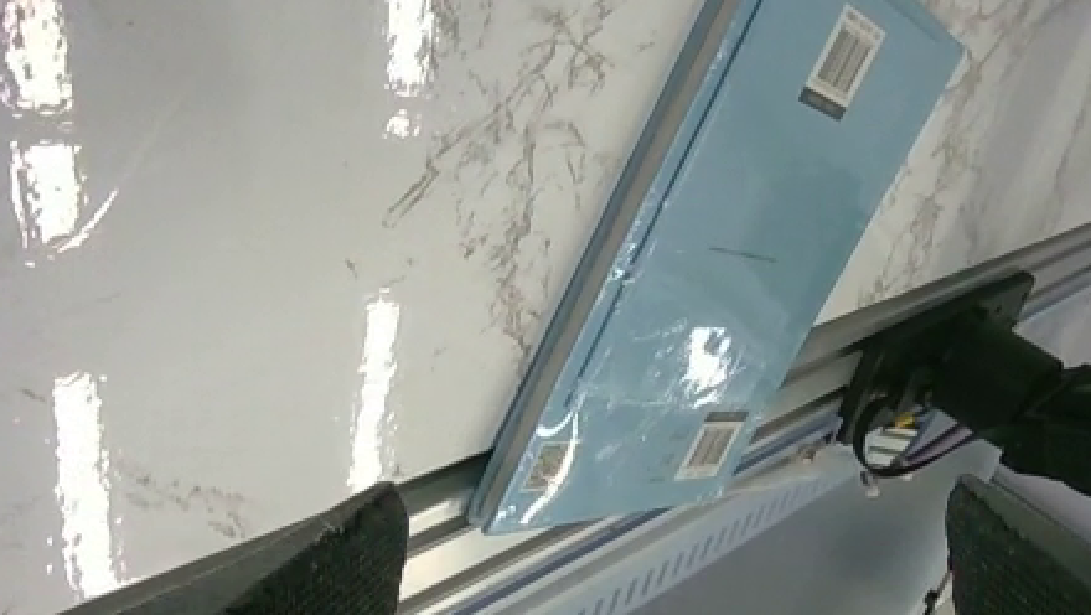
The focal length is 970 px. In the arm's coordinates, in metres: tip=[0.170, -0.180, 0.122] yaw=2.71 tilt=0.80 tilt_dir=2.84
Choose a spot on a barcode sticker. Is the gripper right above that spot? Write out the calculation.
Barcode sticker: pixel (712, 442)
Where the gripper would land: (282, 190)
Gap right in the picture ~ 0.131 m
Gap up in the picture ~ -0.187 m
Picture right, in the arm's axes = (cos(yaw), sin(yaw)) = (cos(2.71), sin(2.71)) = (-0.908, 0.418)
Picture up, in the arm's axes = (-sin(yaw), cos(yaw)) = (-0.418, -0.908)
Move = gap right * picture right + gap up * picture up = 0.131 * (-0.908, 0.418) + (-0.187) * (-0.418, -0.908) = (-0.041, 0.225) m
Goal = tip + move = (0.170, -0.180) + (-0.041, 0.225) = (0.129, 0.045) m
Length of the move = sqrt((-0.041)**2 + 0.225**2) = 0.229 m
Lined up (within 0.02 m)? 0.229 >= 0.02, so no
